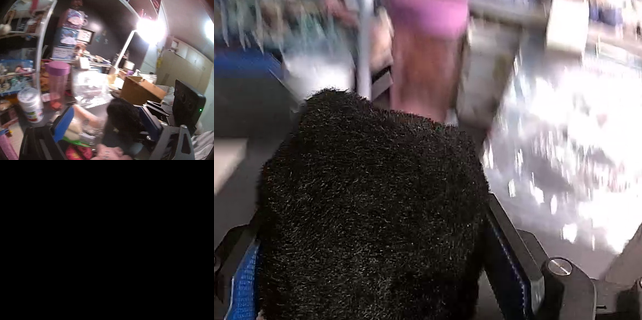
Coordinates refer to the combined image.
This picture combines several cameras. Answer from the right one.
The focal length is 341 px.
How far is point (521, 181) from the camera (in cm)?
30.0
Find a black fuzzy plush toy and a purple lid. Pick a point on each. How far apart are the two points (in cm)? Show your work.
Black fuzzy plush toy: pixel (372, 230), depth ~ 9.1 cm
Purple lid: pixel (429, 12), depth ~ 26.5 cm
Difference across the image ~ 12.1 cm
Depth difference = 26.5 - 9.1 = 17.4 cm
Distance = sqrt(difference across the image**2 + depth difference**2) = sqrt(12.1**2 + 17.4**2) = 21.2 cm
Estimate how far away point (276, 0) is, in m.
0.424
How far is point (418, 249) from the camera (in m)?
0.091
